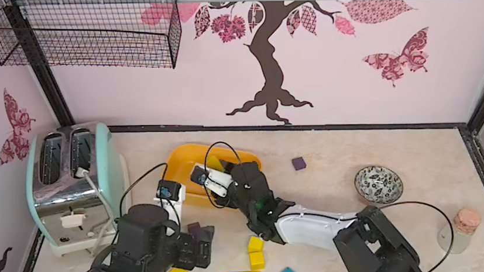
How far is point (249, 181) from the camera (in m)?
0.808
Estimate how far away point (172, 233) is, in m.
0.700
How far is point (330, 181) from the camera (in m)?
1.124
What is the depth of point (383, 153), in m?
1.187
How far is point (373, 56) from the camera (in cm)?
112.2
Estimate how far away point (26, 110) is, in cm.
104.0
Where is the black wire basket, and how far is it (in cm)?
(144, 35), 83.8 cm
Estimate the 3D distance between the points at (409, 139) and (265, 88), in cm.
43.5
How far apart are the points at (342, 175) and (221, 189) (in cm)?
37.1
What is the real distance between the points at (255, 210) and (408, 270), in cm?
31.0
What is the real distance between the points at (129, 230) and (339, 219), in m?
0.326
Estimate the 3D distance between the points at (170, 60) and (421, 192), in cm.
70.2
